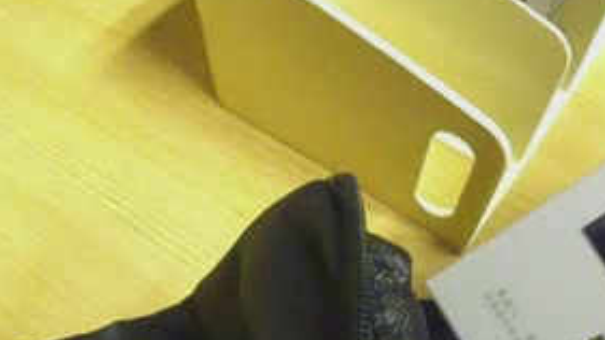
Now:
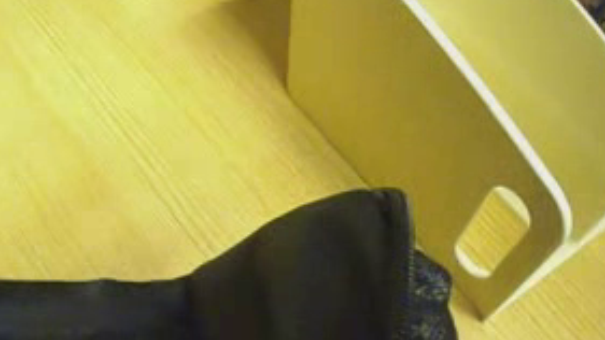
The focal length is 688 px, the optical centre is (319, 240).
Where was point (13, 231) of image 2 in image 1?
[20, 299]
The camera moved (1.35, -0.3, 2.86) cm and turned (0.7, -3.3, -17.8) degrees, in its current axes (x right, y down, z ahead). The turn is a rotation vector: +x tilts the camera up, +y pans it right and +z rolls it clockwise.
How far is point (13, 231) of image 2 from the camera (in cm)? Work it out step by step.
Match in image 1: (20, 299)
Lens distortion: too large to triangulate
Depth ≈ 37.8 cm
